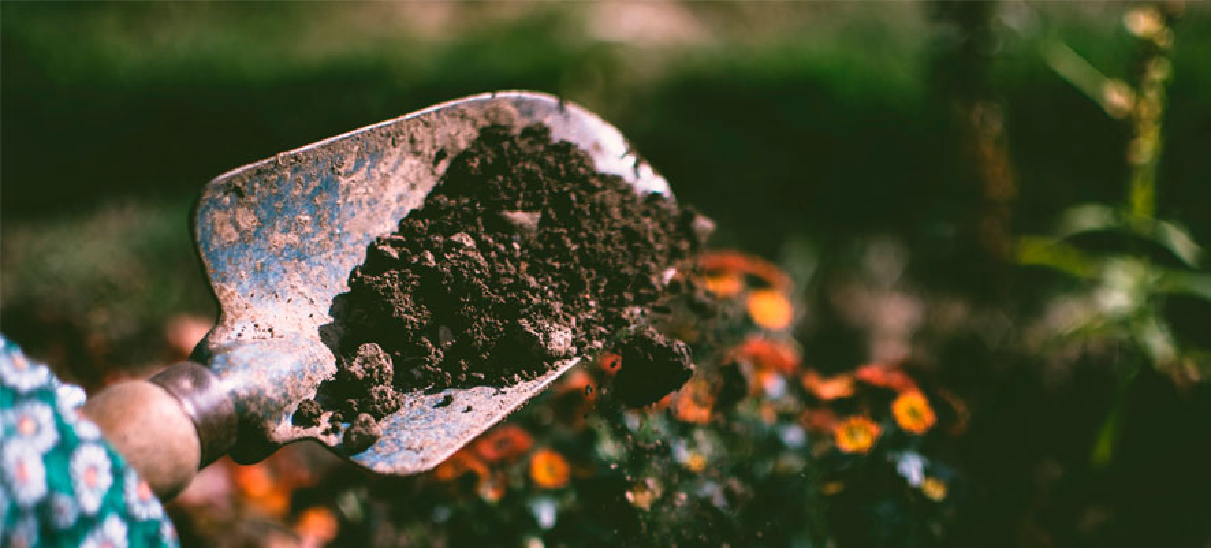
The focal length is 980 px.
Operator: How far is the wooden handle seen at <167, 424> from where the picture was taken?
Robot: 29.3 centimetres
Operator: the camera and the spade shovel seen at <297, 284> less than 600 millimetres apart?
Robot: Yes
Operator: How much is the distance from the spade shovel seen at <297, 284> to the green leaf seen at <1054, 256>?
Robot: 41.6 centimetres
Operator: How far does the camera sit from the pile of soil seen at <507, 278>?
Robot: 38.1 centimetres
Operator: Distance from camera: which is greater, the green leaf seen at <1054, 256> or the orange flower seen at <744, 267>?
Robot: The green leaf
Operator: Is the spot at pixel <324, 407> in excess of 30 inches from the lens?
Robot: No
